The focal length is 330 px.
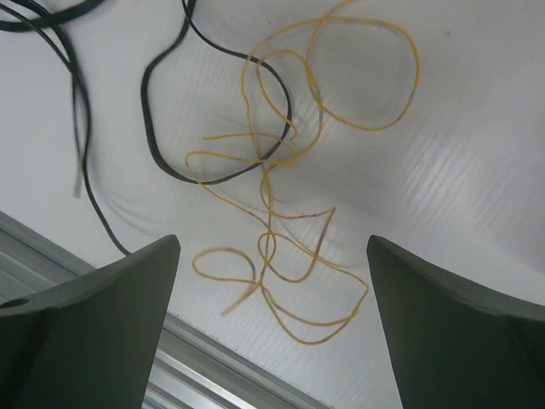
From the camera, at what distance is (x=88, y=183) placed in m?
0.25

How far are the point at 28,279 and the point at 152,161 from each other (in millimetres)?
178

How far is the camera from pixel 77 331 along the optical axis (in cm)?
7.5

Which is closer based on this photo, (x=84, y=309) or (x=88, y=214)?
(x=84, y=309)

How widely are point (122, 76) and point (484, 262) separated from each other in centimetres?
26.2

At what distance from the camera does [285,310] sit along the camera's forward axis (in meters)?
0.24

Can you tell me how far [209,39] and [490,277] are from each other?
227mm

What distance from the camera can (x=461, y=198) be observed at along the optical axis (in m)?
0.20

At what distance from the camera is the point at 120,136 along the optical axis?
0.23m

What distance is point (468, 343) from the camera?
72 mm

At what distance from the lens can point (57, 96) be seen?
0.24 meters

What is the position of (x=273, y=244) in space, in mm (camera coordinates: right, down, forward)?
(0, 24, 231)

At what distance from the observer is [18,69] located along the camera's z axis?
0.24 m

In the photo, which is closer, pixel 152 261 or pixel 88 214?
pixel 152 261

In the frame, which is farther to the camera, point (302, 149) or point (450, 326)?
point (302, 149)

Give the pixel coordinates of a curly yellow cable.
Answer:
(269, 187)

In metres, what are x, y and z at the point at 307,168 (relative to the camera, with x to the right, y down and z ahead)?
(0.022, -0.026, 0.211)

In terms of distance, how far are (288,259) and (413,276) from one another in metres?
0.14
